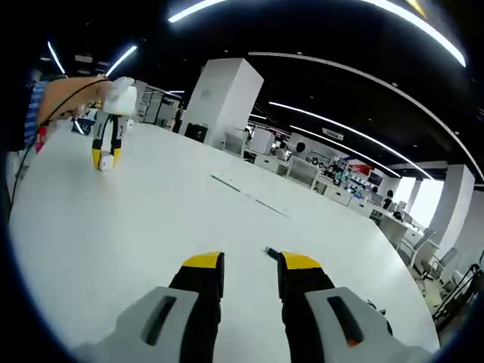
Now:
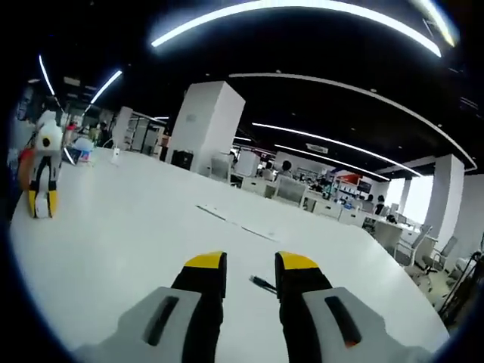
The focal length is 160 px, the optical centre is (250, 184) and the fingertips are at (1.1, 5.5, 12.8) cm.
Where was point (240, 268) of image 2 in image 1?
[253, 240]
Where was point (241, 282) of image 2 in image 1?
[254, 256]
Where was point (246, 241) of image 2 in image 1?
[260, 215]
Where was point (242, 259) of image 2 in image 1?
[255, 232]
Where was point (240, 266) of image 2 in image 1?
[253, 239]
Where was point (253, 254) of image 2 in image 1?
[266, 228]
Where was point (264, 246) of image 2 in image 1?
[277, 221]
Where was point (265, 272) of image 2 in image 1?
[278, 246]
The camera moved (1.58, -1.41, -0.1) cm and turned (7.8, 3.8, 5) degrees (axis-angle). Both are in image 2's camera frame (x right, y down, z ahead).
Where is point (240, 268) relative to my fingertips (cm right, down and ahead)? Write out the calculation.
Same point in image 1: (253, 240)
Lens distortion: small
Without the rotation = (253, 240) rotated by (-7.8, -3.8, -5) degrees = (248, 266)
Parallax in x = 248 - 240 = 8 px, too small to triangulate
Depth ≈ 24.9 cm
Right of the camera ≈ -1.8 cm
Down from the camera ≈ 14.5 cm
From the fingertips = (right, down, depth) - fingertips = (-1.8, 14.5, 24.9) - (1.1, 5.5, 12.8) = (-2.9, 9.0, 12.1) cm
Between the fingers? no
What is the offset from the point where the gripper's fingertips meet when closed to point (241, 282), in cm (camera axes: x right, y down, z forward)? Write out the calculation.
Same point in image 1: (254, 256)
Lens distortion: too large to triangulate
Depth ≈ 21.0 cm
Right of the camera ≈ -1.4 cm
Down from the camera ≈ 15.0 cm
From the fingertips = (right, down, depth) - fingertips = (-1.4, 15.0, 21.0) - (1.1, 5.5, 12.8) = (-2.5, 9.5, 8.2) cm
Between the fingers? no
